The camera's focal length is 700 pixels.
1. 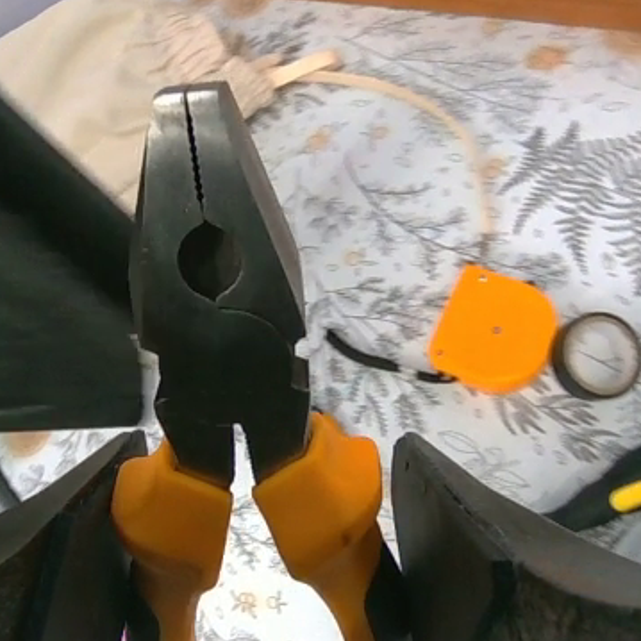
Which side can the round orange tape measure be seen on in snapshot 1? right
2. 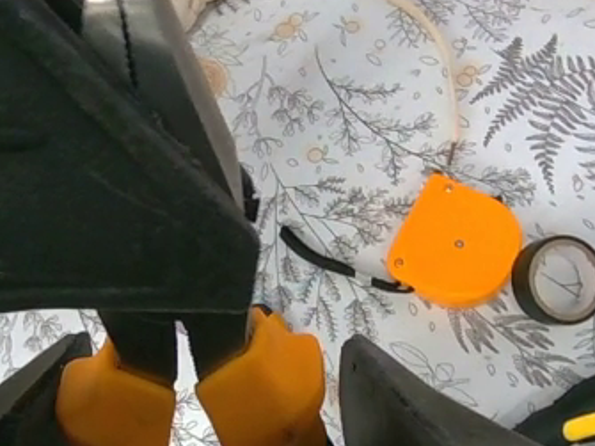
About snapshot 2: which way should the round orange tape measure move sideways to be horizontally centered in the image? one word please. left
